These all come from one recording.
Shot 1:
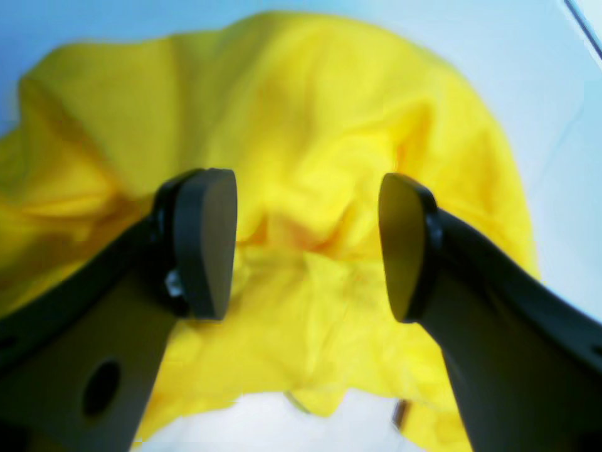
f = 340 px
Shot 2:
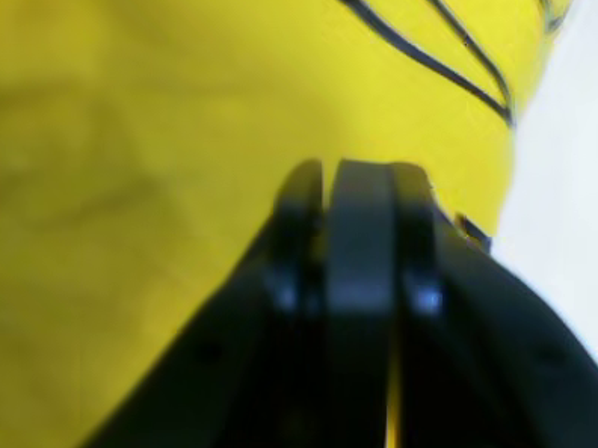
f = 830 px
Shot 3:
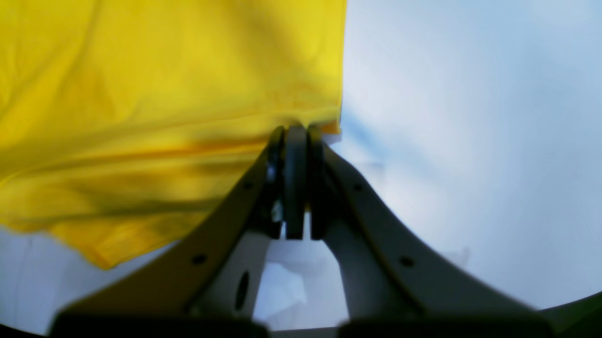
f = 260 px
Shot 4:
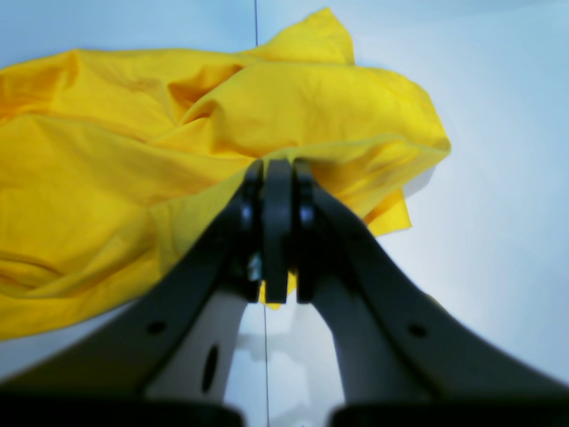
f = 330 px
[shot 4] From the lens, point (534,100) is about 260 millimetres away.
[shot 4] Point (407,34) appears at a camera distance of 276 millimetres.
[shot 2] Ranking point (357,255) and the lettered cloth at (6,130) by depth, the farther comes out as the lettered cloth at (6,130).
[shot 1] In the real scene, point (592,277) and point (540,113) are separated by 198 millimetres, point to point.
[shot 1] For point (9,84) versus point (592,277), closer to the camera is point (9,84).
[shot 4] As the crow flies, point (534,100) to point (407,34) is 117 millimetres.
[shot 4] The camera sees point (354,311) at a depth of 70 millimetres.
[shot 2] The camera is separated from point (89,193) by 202 millimetres.
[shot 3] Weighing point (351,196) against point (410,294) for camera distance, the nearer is point (410,294).
